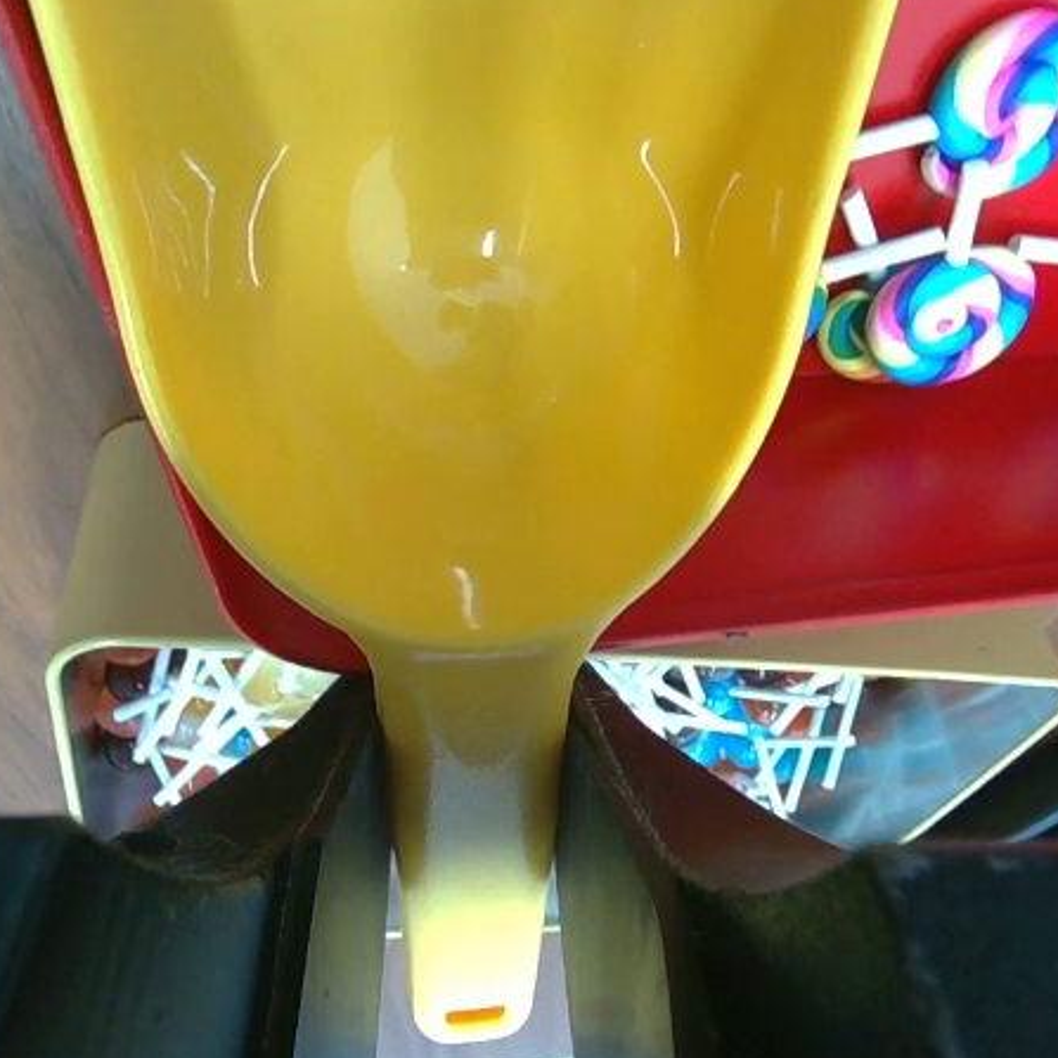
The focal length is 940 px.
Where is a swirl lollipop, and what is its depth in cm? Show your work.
Position in the image: (943, 315)
Edge pixels: (868, 336), (1032, 300)
Size in the image = √((1032 − 868)² + (336 − 300)²) = 168 px
True size ≈ 2.6 cm
Distance = focal length × true size ÷ size in the image = 940 × 2.6 ÷ 168 = 14.5 cm
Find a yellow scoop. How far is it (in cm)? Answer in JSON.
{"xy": [465, 242], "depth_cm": 9.5}
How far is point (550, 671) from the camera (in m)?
0.094
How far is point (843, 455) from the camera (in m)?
0.155
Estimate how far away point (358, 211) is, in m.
0.092
